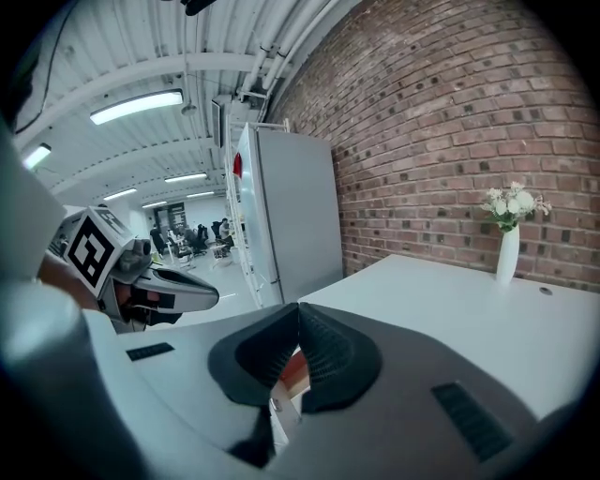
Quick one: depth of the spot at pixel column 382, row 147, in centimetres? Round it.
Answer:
62 cm
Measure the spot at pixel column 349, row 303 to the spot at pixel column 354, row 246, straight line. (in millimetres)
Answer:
623 mm
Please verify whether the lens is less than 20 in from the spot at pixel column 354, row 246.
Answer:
nope
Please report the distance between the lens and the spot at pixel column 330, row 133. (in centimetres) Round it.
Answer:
90 cm
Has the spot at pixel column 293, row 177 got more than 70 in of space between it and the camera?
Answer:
nope
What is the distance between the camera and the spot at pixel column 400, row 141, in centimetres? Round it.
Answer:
53 cm
